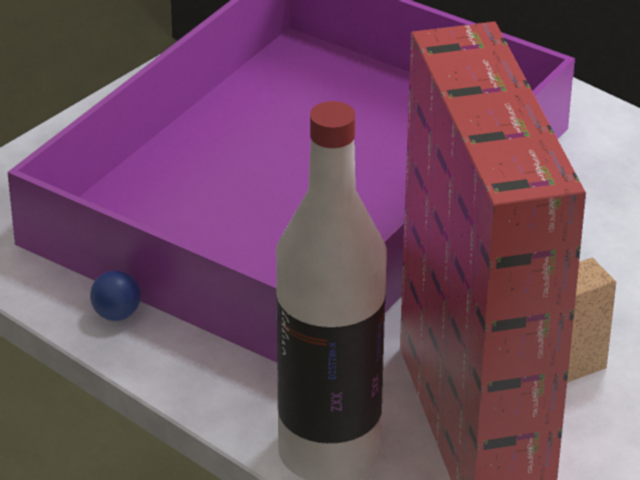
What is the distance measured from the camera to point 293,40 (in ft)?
6.72

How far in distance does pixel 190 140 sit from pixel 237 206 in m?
0.10

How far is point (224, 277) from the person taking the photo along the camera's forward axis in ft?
5.52

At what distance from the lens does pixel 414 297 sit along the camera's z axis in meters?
1.64

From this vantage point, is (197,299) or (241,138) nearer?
(197,299)

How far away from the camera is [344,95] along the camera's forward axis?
198.0 cm

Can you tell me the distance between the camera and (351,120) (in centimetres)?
143.4

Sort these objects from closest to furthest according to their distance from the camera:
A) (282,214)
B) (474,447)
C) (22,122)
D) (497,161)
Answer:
(497,161) → (474,447) → (282,214) → (22,122)

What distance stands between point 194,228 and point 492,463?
0.41 meters

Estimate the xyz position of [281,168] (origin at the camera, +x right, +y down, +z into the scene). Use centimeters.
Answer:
(-3.3, -6.2, 189.3)

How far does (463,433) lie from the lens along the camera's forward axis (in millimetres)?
1541

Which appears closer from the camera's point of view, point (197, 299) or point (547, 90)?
point (197, 299)

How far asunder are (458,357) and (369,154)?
419 millimetres

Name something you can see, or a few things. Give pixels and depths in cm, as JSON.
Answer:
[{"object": "ball", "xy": [115, 295], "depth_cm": 171.2}]

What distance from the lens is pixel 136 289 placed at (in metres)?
1.72

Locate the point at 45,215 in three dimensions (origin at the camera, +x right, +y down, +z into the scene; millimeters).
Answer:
(-221, -20, 1768)

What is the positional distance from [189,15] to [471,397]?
72.81 inches

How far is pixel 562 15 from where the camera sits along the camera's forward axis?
2754mm
